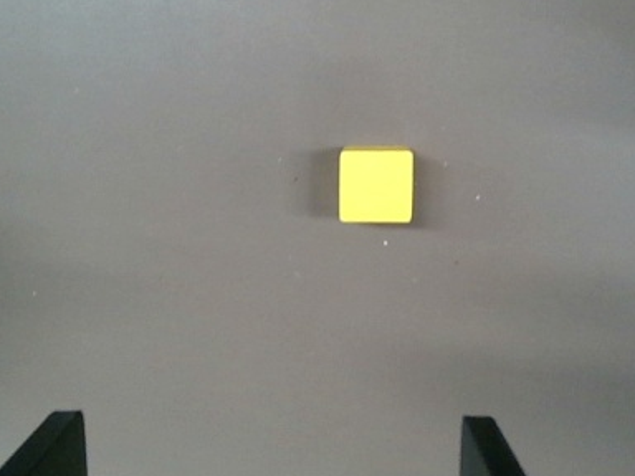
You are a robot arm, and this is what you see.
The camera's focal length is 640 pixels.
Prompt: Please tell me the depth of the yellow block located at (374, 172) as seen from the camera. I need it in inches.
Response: Around 17.3 in.

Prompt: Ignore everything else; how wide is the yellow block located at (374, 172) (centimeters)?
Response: 5.0 cm or so.

